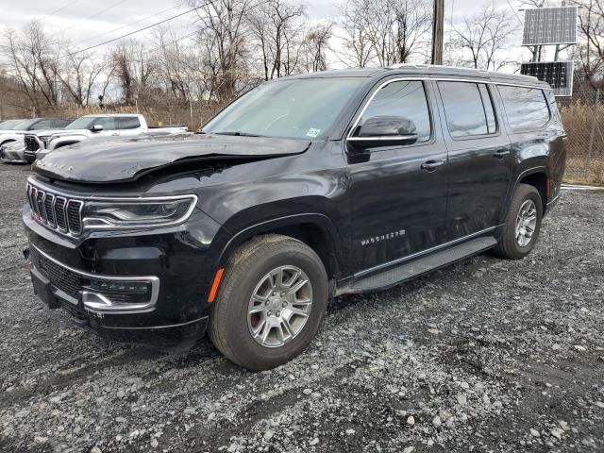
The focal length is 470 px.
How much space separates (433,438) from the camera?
2424 mm

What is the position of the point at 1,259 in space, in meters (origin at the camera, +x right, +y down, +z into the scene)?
(-3.40, 0.37, 5.35)

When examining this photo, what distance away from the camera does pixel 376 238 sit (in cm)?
346

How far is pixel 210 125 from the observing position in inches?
166

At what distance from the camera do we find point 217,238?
8.48 ft

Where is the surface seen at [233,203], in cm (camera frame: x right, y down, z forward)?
(-38, -13, 264)

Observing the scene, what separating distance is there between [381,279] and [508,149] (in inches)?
82.6

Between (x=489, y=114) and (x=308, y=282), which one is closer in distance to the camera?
(x=308, y=282)

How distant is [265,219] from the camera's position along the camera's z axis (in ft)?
9.21

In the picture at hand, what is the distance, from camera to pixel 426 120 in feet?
12.8

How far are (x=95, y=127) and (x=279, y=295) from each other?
42.8 ft

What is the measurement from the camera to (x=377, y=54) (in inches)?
1467

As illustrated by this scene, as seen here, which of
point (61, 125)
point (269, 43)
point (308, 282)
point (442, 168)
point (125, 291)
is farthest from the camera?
point (269, 43)

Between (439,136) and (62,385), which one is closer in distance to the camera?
(62,385)

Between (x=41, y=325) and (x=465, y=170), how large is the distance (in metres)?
3.69

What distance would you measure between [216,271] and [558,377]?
222cm

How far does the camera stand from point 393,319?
3783mm

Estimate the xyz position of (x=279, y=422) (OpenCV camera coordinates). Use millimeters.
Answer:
(-120, 1059, 2559)

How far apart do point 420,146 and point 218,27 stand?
34.6m

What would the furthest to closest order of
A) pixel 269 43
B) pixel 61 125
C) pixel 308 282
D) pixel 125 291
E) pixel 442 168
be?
1. pixel 269 43
2. pixel 61 125
3. pixel 442 168
4. pixel 308 282
5. pixel 125 291

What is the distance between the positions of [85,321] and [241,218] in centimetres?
105

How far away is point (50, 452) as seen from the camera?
2.34 m

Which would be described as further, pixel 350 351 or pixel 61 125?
pixel 61 125
